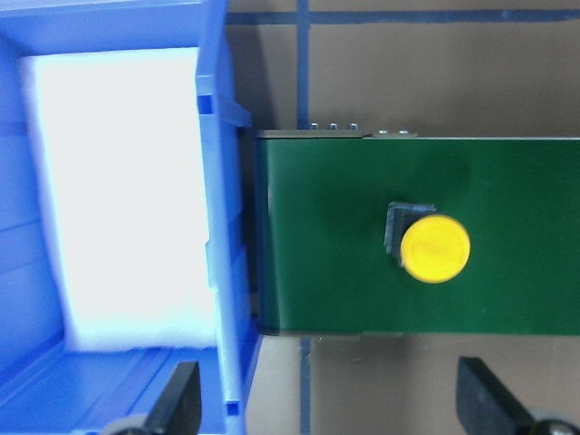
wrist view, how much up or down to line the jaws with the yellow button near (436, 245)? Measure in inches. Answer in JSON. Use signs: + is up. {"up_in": 1.3}
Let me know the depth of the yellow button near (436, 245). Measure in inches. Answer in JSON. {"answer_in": 9.8}
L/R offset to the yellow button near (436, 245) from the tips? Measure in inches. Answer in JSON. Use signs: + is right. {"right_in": 2.8}
